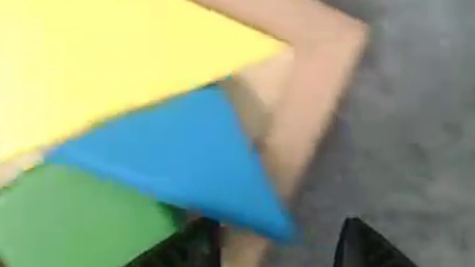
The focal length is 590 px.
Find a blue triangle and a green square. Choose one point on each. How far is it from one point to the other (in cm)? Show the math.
Blue triangle: pixel (176, 158), depth ≈ 11.4 cm
Green square: pixel (64, 228), depth ≈ 11.8 cm
Offset across the image ≈ 2.7 cm
Depth offset = 11.8 - 11.4 = 0.4 cm
Total distance = √(offset across the image² + depth offset²) = √(2.7² + 0.4²) = 2.7 cm
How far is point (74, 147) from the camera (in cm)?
11.2
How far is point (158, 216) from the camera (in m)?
0.118
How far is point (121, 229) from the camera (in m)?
0.119
